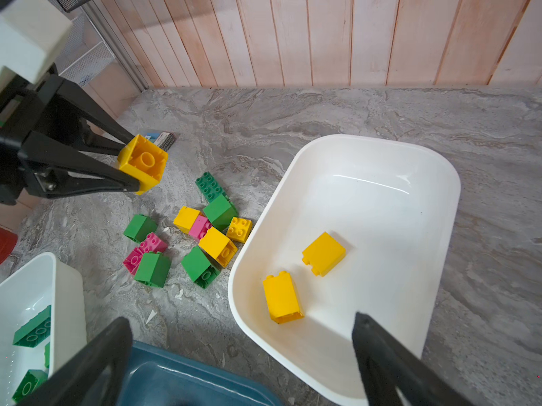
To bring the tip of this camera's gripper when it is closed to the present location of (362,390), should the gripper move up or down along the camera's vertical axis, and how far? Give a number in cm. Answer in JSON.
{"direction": "down", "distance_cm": 8.1}

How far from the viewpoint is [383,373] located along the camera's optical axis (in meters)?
0.086

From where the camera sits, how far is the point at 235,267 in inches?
9.54

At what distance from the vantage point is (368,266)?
275 millimetres

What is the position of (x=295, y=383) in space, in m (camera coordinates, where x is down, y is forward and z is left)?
(0.170, 0.237, -0.022)

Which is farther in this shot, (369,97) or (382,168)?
(369,97)

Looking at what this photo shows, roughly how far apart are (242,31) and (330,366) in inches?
22.76

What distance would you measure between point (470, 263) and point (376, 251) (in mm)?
81

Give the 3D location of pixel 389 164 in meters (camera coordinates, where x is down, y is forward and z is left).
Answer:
(-0.044, 0.296, -0.139)

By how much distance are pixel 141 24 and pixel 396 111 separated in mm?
681

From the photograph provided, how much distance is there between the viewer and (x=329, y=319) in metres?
0.256

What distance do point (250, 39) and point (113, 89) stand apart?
533 mm

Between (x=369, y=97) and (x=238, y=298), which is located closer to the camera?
(x=238, y=298)

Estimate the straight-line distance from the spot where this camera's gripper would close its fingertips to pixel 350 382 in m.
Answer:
0.154

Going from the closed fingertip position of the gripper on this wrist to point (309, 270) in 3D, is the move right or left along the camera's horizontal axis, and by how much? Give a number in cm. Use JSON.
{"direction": "right", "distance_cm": 5.8}

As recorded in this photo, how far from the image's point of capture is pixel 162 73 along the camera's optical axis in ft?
2.304

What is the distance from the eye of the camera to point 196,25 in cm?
52.2

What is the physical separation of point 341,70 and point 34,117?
0.492m

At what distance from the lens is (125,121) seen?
0.649 m

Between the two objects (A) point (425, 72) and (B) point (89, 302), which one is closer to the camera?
(B) point (89, 302)

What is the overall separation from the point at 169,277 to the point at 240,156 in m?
0.235

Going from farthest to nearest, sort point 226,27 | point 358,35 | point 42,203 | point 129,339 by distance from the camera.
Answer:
point 42,203 → point 226,27 → point 358,35 → point 129,339

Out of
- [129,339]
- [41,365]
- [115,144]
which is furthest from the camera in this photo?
[41,365]

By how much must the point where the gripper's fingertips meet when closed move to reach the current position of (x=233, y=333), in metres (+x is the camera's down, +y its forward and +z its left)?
(0.098, 0.178, 0.032)

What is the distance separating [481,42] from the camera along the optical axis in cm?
36.8

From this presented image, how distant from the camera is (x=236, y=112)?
0.510m

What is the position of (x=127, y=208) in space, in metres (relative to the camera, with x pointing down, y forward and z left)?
(0.011, 0.434, 0.299)
